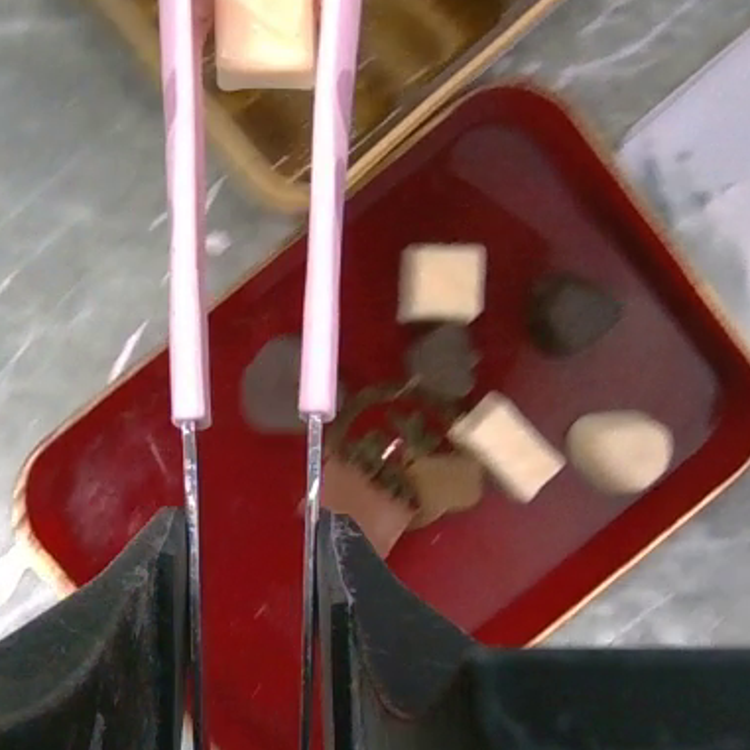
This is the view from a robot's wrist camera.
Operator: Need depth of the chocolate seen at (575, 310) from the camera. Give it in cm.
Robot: 29.8 cm
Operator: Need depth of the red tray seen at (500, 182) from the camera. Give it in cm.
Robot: 30.9 cm
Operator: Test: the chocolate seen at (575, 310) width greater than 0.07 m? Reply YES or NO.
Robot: NO
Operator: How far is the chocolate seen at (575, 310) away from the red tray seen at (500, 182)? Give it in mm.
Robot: 54 mm
